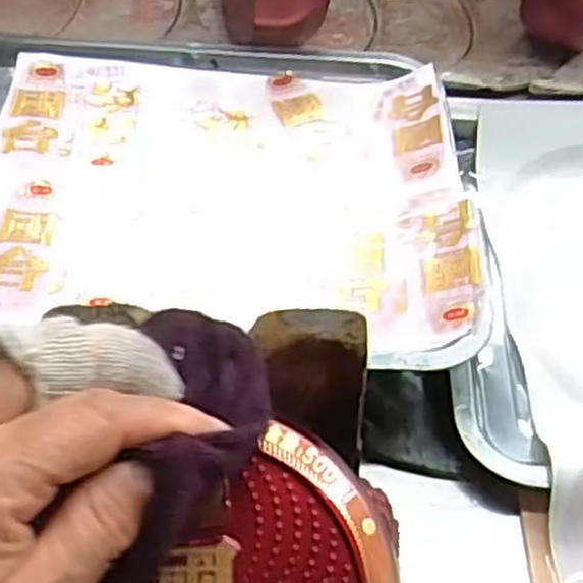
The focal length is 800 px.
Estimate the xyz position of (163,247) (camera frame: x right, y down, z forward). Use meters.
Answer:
(-0.070, -0.024, 0.440)

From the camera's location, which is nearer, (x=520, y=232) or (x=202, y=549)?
(x=202, y=549)

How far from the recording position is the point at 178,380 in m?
0.260

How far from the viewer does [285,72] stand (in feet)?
1.750

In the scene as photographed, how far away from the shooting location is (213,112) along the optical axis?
1.659 ft

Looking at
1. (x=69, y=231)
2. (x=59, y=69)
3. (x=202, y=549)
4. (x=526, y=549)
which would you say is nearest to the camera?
(x=202, y=549)

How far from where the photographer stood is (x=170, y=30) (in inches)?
23.91

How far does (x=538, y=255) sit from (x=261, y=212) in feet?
0.623

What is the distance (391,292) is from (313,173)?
103mm

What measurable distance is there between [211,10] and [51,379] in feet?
1.517

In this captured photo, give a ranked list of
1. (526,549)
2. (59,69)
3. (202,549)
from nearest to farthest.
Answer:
(202,549) < (526,549) < (59,69)

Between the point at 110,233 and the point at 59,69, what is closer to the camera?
the point at 110,233

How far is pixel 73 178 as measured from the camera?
1.530 ft

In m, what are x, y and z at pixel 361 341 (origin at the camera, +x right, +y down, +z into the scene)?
(0.026, 0.019, 0.298)

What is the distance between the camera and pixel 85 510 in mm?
222

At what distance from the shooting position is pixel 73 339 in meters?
0.237

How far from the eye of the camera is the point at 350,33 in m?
0.616

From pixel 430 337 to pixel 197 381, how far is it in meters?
0.168

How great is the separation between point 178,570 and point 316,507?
48 millimetres

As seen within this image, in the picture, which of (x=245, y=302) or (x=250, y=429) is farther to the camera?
(x=245, y=302)

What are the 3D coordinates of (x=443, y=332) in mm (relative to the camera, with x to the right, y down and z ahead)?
(76, 20, 397)

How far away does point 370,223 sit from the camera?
451 millimetres

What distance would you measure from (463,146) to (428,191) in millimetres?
112
